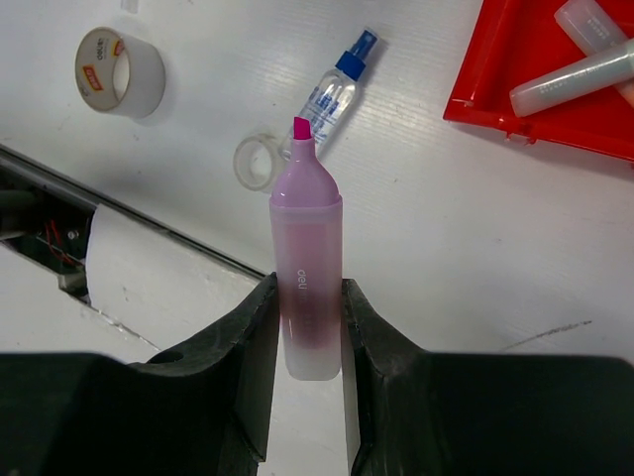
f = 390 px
Question: Please work out how wide the pink highlighter is. Report lengths in mm.
Answer: 23

Question: Tell me which of the red tray and the beige tape roll at pixel column 104, row 47 sits nearer to the lens.
Answer: red tray

Question: How far away from the viewer does the pink highlighter sit? Report lengths in mm.
Answer: 126

